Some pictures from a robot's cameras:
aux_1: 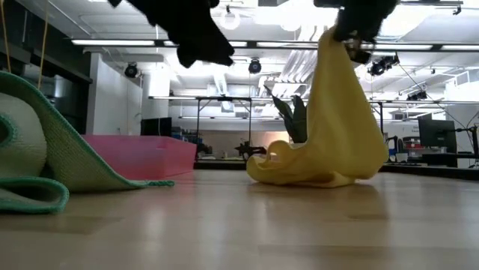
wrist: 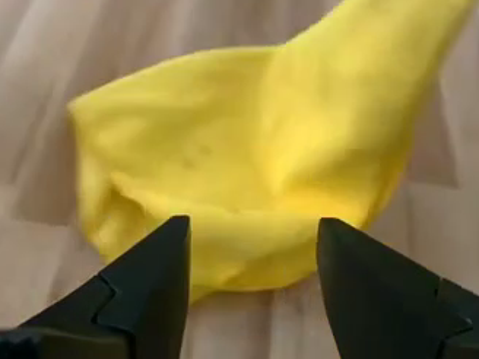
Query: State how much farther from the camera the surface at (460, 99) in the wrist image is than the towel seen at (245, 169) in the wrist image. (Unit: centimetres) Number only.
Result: 8.0
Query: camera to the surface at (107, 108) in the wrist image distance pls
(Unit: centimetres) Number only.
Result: 30.7
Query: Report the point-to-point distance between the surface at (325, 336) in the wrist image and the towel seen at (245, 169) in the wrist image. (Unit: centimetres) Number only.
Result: 11.5
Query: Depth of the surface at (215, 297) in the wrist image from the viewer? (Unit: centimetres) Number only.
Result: 29.0
